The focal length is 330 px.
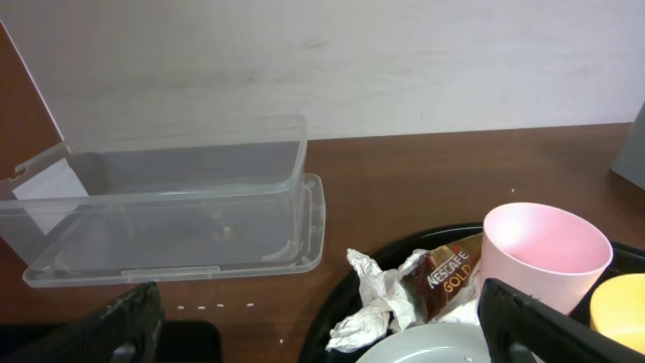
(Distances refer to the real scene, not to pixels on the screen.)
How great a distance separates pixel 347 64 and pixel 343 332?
0.447 metres

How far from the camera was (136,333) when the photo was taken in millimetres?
82

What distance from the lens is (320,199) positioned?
0.440 m

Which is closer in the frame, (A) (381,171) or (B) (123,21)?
(A) (381,171)

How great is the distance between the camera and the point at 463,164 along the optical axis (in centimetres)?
50.6

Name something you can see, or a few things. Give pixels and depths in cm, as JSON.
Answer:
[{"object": "napkin", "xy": [373, 301], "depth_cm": 25.6}]

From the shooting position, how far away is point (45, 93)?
0.604 metres

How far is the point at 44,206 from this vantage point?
292mm

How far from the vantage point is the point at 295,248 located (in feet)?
1.164

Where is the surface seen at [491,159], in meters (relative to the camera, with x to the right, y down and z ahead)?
(0.264, -0.035, 0.512)

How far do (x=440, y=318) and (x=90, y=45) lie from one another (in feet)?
2.207

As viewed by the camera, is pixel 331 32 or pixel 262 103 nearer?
pixel 331 32

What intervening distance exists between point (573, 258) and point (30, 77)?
833 millimetres

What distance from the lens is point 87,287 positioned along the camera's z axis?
0.336m

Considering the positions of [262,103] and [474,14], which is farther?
[262,103]

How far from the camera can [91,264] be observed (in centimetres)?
35.2

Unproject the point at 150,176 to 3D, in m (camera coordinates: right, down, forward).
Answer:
(-0.260, -0.008, 0.491)

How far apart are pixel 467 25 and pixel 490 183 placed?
0.260 metres
